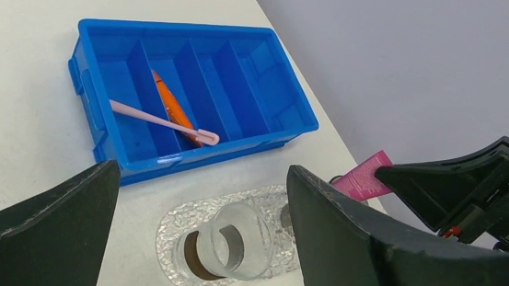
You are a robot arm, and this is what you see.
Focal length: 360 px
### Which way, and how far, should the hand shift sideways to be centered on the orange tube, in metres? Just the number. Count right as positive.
-0.050

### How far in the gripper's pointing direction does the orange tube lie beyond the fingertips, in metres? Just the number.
0.257

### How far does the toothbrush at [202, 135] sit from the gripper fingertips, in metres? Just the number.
0.302

